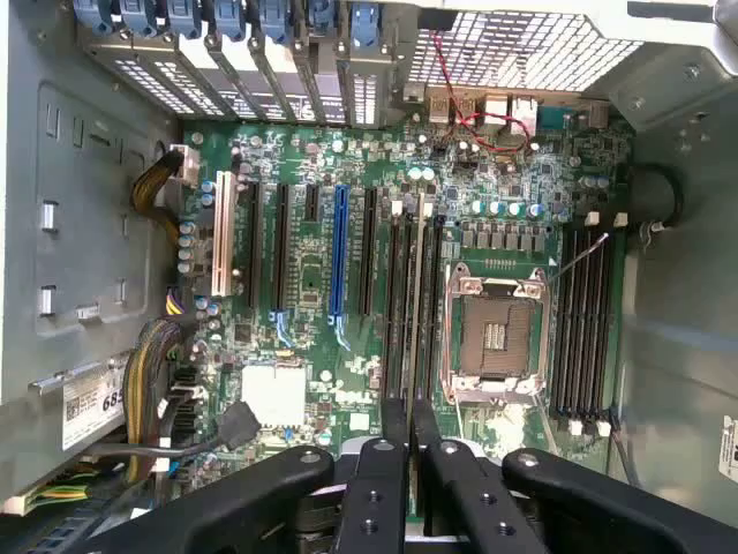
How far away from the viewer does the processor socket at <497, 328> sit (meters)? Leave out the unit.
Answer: 0.326
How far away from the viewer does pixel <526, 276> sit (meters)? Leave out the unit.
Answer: 0.325
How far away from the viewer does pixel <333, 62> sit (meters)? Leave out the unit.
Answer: 0.235
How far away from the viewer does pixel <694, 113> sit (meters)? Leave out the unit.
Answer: 0.244
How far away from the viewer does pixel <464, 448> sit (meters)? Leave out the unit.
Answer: 0.109
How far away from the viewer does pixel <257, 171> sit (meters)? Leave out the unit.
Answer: 0.318
